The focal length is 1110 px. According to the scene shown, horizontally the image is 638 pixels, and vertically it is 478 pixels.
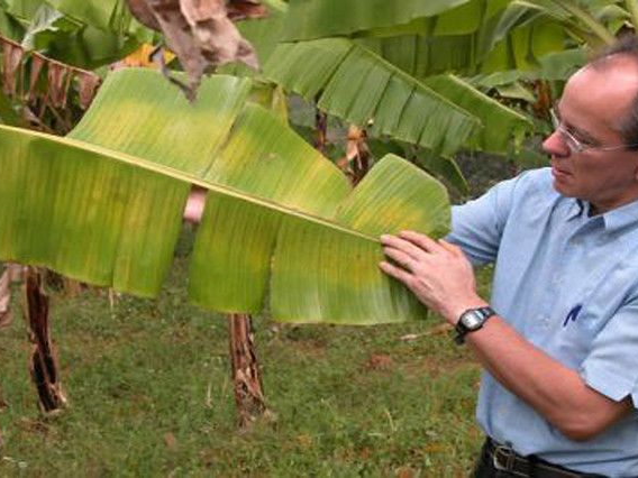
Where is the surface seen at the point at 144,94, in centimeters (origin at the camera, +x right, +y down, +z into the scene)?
(-32, -27, 204)

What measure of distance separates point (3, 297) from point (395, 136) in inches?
63.2

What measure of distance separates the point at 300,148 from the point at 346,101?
50.3 inches

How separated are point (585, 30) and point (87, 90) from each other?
1.41m

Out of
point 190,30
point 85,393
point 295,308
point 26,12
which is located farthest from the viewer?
point 85,393

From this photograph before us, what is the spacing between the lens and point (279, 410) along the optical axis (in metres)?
4.81

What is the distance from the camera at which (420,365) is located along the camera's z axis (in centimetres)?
578

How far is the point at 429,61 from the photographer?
9.63ft

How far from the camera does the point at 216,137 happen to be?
1963 millimetres

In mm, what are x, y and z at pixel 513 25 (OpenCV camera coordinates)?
(479, -526, 2733)

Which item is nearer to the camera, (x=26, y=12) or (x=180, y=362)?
(x=26, y=12)

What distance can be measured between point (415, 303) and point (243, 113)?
470 mm

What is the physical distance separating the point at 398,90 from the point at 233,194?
1.45 metres

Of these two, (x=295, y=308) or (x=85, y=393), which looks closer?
(x=295, y=308)

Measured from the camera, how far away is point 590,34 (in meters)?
2.73

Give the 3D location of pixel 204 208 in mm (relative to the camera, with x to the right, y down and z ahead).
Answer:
(-196, -53, 1914)

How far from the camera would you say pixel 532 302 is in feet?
5.93

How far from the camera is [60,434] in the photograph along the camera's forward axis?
4589mm

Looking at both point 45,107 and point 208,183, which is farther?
point 45,107

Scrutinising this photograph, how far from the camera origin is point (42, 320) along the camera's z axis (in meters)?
4.55

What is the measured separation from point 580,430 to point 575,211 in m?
0.36

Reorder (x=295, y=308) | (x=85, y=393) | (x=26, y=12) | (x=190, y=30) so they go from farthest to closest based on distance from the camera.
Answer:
(x=85, y=393) → (x=26, y=12) → (x=295, y=308) → (x=190, y=30)

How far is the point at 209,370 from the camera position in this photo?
5.62 metres
